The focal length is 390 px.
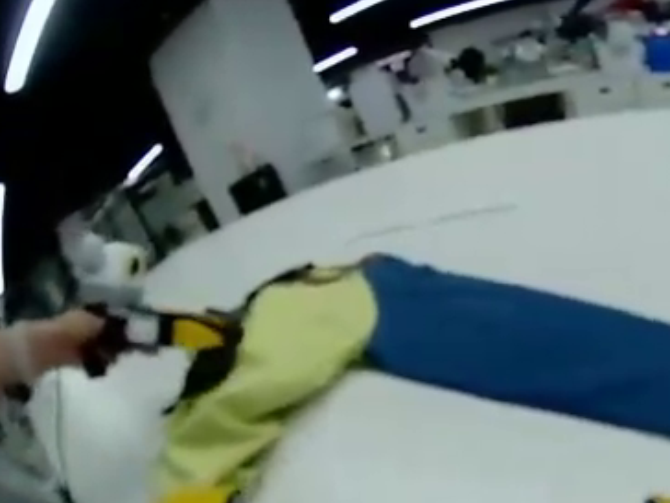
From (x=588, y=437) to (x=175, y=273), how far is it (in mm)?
1365

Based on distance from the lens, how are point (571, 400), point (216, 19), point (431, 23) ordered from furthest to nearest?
point (431, 23)
point (216, 19)
point (571, 400)

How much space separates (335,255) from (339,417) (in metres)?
0.366

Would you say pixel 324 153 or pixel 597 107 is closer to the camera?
pixel 597 107

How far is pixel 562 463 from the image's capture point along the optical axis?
0.153 meters

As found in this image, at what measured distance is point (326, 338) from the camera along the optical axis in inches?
14.62

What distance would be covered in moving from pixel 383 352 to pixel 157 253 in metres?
5.842

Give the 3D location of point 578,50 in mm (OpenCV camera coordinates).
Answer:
(3259, -3186, 4334)

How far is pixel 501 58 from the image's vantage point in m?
4.821

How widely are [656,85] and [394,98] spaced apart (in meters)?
1.679

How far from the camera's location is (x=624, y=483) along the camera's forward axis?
0.121 meters

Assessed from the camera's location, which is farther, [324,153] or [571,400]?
[324,153]

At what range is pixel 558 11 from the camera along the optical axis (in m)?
4.307

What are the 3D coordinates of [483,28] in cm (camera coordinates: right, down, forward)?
(190.2, -342.1, 477.6)

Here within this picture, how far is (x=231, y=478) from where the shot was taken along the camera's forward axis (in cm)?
25.1

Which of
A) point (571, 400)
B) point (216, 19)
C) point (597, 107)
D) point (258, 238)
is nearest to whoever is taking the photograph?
point (571, 400)

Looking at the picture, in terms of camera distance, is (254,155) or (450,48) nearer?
(254,155)

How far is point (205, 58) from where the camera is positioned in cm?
296.8

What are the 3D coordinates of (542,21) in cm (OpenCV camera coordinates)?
(272.7, -363.8, 445.9)

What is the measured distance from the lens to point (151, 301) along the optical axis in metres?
1.122

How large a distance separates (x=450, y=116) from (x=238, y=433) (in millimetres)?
2418

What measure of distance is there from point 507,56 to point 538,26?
2.368 ft

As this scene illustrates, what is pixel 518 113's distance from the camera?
292.6 cm
